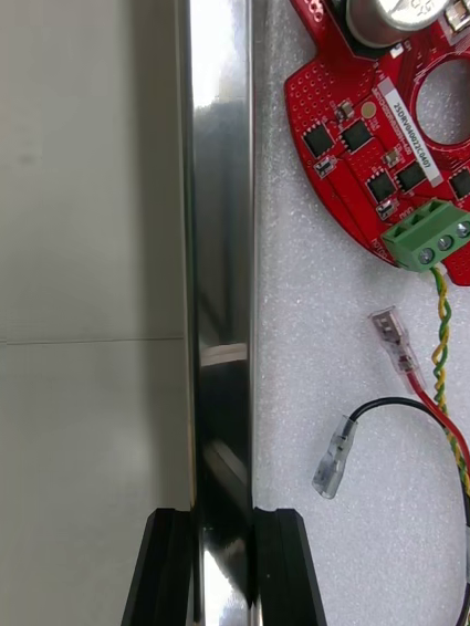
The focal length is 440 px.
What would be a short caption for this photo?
Gripper over a metal edge near electronics
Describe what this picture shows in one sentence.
Two black gripper fingers are at a shiny metal strip, with a red circuit board and several wires lying on a speckled white surface to the right.
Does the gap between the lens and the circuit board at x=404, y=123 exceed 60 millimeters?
yep
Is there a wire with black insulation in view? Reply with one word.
Yes
